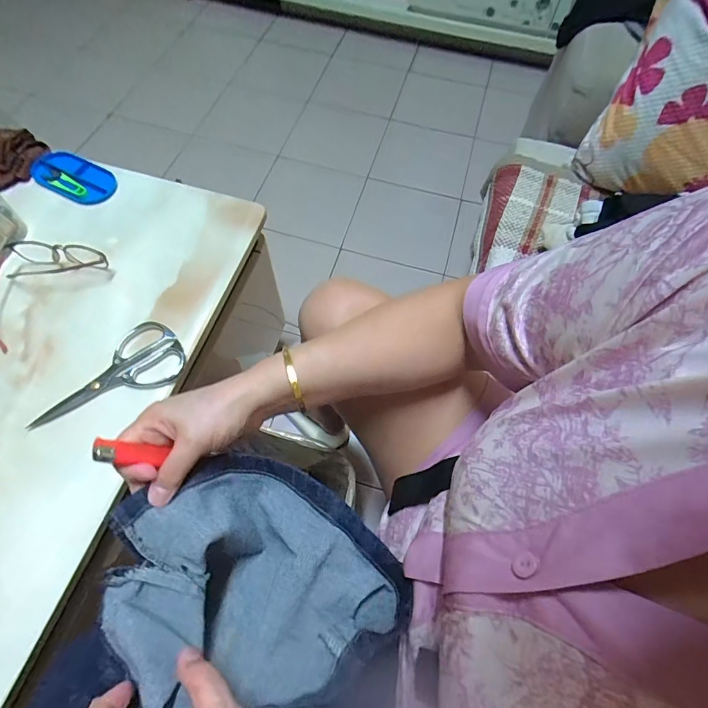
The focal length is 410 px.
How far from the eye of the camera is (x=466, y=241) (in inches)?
56.85

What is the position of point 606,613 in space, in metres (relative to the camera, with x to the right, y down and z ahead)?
(0.124, 0.127, 0.200)

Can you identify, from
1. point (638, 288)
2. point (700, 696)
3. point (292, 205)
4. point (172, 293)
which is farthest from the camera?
point (292, 205)

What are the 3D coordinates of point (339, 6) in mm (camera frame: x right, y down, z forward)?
(-53, -1272, 1492)

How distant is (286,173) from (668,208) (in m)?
1.328

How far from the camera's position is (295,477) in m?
0.363

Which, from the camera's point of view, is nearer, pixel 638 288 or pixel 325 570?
pixel 638 288

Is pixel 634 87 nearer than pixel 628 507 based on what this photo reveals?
No

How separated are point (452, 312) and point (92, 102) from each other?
1570mm

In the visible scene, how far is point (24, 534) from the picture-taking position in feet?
1.453

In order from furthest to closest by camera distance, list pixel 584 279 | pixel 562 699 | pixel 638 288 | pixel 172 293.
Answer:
1. pixel 172 293
2. pixel 584 279
3. pixel 638 288
4. pixel 562 699

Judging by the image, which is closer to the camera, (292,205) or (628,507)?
(628,507)

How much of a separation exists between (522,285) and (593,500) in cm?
16.4

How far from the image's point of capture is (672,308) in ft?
0.694

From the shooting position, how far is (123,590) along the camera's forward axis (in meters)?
0.308

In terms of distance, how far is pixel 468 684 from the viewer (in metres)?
0.234

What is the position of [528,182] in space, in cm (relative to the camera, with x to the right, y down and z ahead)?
(32.6, -32.1, 76.2)

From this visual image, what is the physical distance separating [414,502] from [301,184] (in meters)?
1.260

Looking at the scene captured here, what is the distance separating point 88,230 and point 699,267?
27.51 inches

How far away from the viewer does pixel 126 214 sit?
61.8cm

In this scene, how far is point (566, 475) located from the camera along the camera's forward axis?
0.238 metres

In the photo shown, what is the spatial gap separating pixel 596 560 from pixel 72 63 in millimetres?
1763

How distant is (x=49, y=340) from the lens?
526mm
